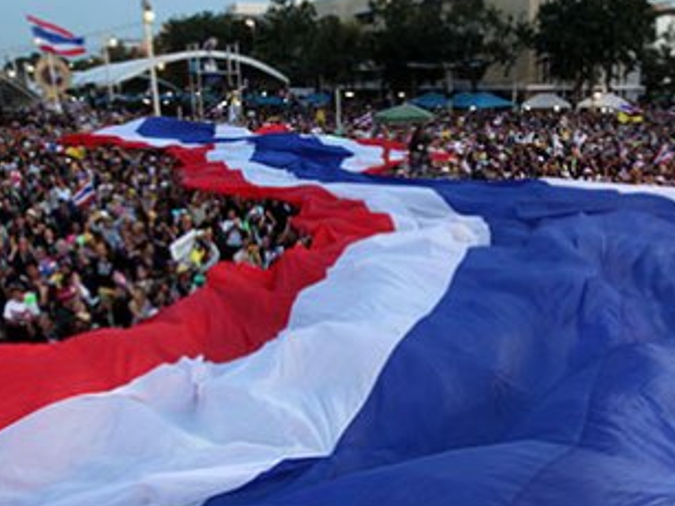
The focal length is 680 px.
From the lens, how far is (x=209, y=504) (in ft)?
9.84

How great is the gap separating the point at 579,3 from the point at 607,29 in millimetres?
2788

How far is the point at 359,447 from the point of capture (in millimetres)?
3511

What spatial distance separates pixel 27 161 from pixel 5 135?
9101mm

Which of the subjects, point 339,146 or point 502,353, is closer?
point 502,353

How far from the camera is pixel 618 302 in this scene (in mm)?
4886

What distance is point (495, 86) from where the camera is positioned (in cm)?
6266

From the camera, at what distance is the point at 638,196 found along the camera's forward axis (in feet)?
25.3

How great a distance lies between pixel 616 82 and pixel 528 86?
24.5 feet

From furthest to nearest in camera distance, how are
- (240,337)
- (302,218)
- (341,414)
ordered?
(302,218), (240,337), (341,414)

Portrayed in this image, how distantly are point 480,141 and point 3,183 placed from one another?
15642mm

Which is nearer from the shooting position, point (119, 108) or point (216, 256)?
point (216, 256)

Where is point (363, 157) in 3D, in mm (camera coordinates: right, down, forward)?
(538, -1780, 12882)

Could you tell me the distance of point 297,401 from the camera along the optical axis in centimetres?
391

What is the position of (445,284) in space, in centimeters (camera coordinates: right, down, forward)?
(87, 26, 535)

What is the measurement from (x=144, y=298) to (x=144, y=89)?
7408 centimetres

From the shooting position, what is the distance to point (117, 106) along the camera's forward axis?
56626 millimetres

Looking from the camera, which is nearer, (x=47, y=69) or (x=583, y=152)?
(x=583, y=152)

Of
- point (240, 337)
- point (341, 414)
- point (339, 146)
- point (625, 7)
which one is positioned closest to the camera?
point (341, 414)

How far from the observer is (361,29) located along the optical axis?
5872 centimetres

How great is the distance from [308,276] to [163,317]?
1.22m

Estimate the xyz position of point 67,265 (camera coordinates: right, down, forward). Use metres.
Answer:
(-3.54, 0.18, 9.48)

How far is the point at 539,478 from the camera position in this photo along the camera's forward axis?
8.38 ft
